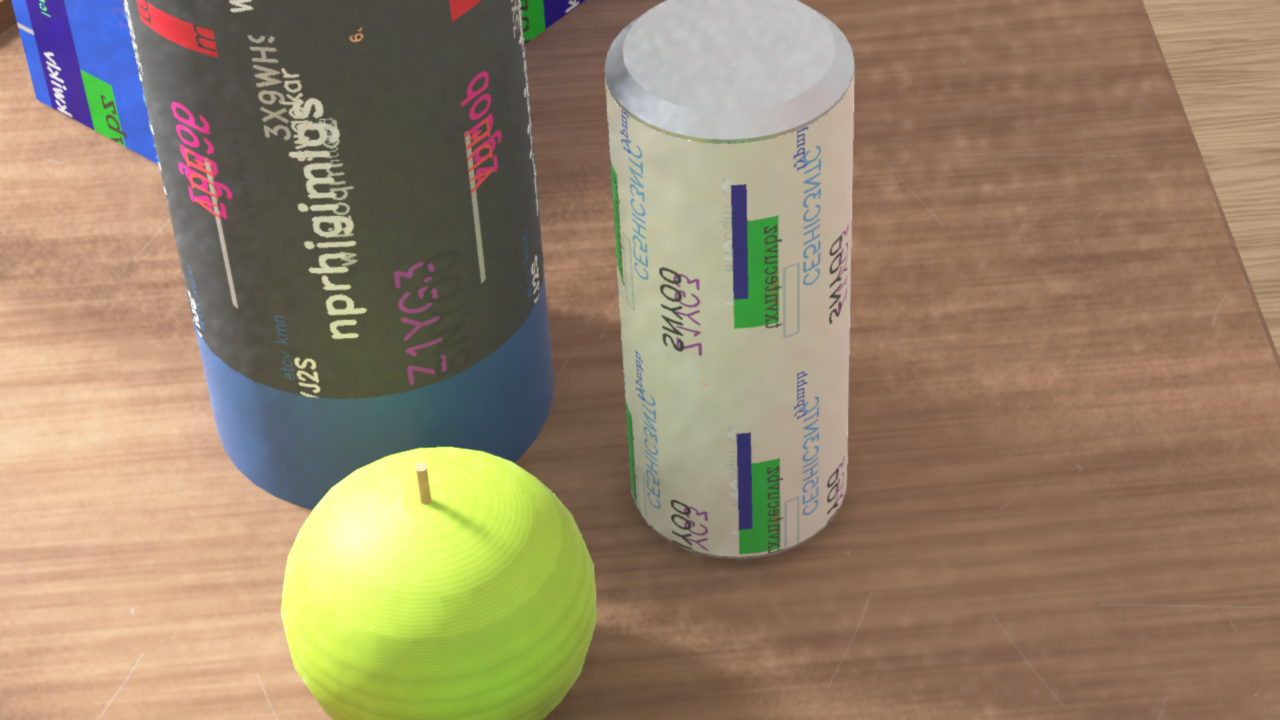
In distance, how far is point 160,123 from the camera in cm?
56.8

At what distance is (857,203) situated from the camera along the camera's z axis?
70.7 centimetres

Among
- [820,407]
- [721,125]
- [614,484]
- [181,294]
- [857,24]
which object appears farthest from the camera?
[857,24]

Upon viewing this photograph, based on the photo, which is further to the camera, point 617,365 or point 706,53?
point 617,365

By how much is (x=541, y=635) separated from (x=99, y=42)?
0.267m

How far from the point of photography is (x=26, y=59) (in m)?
0.748

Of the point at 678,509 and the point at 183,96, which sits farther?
the point at 678,509

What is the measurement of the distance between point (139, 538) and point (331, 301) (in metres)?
0.090

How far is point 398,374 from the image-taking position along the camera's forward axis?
0.595 meters

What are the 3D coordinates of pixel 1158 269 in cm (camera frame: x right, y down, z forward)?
(13.9, -2.4, 68.1)

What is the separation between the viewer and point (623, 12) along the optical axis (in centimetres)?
78.0

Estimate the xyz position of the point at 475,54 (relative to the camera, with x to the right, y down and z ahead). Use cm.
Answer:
(-3.6, -6.7, 55.3)

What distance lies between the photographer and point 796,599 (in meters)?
0.599

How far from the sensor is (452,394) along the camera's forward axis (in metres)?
0.606

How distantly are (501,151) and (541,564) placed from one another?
100 mm

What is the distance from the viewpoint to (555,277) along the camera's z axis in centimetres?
68.9

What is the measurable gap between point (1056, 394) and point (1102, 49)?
0.152 meters

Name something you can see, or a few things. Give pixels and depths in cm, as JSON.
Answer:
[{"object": "can", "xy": [734, 268], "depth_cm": 54.2}]
